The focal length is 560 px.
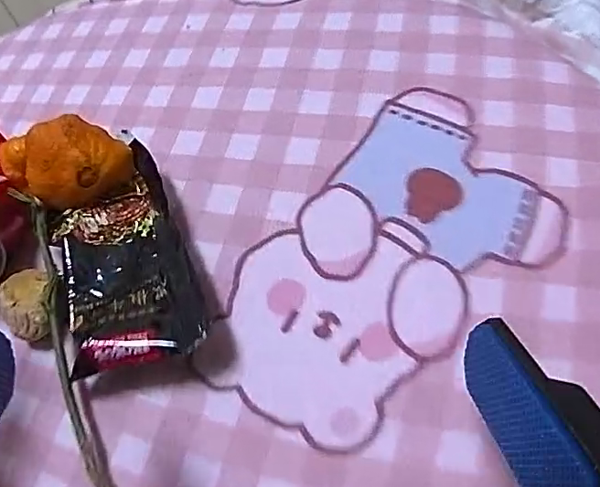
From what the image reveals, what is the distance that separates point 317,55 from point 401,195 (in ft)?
0.264

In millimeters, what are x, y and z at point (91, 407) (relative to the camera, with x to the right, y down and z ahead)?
(-69, 58, 178)

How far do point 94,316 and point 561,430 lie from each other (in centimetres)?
14.5

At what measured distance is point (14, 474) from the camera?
6.69 inches

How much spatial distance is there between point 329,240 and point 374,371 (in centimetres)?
4.8

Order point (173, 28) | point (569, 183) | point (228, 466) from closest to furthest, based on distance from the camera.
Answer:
point (228, 466)
point (569, 183)
point (173, 28)

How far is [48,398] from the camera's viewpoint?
0.182 m

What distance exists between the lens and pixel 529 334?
0.162m

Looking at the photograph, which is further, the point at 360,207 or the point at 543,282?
the point at 360,207

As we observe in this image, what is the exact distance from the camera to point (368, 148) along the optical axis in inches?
8.10

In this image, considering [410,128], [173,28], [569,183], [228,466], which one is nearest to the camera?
[228,466]

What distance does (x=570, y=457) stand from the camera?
8.0 centimetres

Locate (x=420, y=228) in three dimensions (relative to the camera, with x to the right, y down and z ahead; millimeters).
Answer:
(40, -4, 187)

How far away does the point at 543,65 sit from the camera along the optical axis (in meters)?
0.207

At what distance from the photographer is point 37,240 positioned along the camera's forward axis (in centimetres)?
21.1

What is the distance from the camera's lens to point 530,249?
0.572ft

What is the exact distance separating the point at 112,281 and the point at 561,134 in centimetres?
16.9

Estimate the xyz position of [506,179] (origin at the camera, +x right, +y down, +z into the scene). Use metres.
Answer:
(0.072, -0.021, 0.188)

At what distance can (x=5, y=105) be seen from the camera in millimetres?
266

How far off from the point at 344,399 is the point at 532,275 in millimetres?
70

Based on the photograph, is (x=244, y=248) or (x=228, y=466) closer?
(x=228, y=466)

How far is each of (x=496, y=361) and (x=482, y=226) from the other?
79mm

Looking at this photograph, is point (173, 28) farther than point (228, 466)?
Yes
